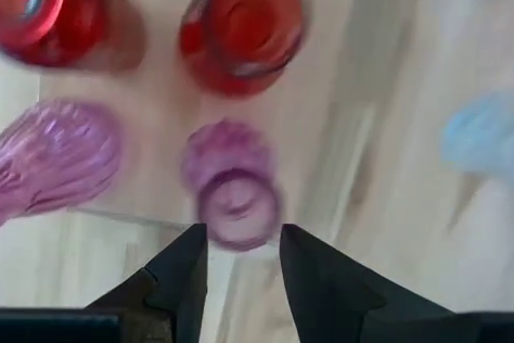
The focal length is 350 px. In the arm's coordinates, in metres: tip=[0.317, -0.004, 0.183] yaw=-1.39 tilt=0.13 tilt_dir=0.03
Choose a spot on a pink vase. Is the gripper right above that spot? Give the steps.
Pink vase: pixel (45, 169)
Where the gripper would land: (240, 204)
Error right in the picture ≈ -0.093 m
Error up in the picture ≈ 0.011 m
Picture right, in the arm's axes = (cos(yaw), sin(yaw)) = (cos(-1.39), sin(-1.39)) = (0.180, -0.984)
Picture up, in the arm's axes = (-sin(yaw), cos(yaw)) = (0.984, 0.180)
Move = error right × picture right + error up × picture up = -0.093 × (0.180, -0.984) + 0.011 × (0.984, 0.180) = (-0.006, 0.093) m
Goal = tip + move = (0.317, -0.004) + (-0.006, 0.093) = (0.311, 0.089) m
Distance to move = √((-0.006)² + 0.093²) = 0.093 m
Lined up (within 0.02 m)? 0.093 ≥ 0.02, so no
